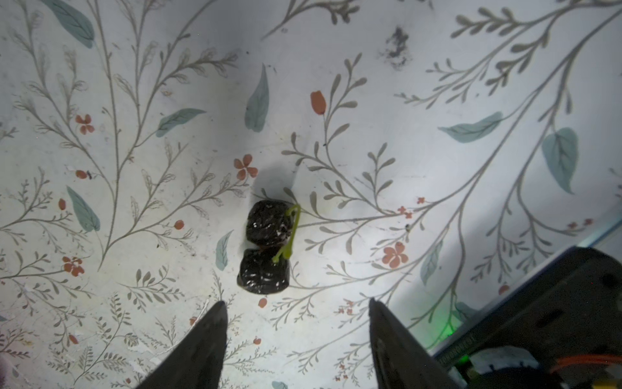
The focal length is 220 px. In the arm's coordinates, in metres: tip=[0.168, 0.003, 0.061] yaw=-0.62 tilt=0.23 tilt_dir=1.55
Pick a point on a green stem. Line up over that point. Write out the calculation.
Green stem: pixel (288, 250)
Going straight down, the gripper lands at: (307, 250)
Offset right in the image ≈ -0.011 m
Offset up in the image ≈ 0.005 m
Image right, in the arm's axes = (cos(yaw), sin(yaw)) = (cos(-0.62), sin(-0.62)) = (0.814, -0.581)
Image up, in the arm's axes = (-sin(yaw), cos(yaw)) = (0.581, 0.814)
Move = offset right · image right + offset up · image up = -0.011 · (0.814, -0.581) + 0.005 · (0.581, 0.814) = (-0.006, 0.010) m
Goal = tip + move = (0.168, 0.003) + (-0.006, 0.010) = (0.162, 0.013) m
Distance to move = √((-0.006)² + 0.010²) = 0.012 m
Lined up to begin with (within 0.02 m)? 0.012 < 0.02, so yes
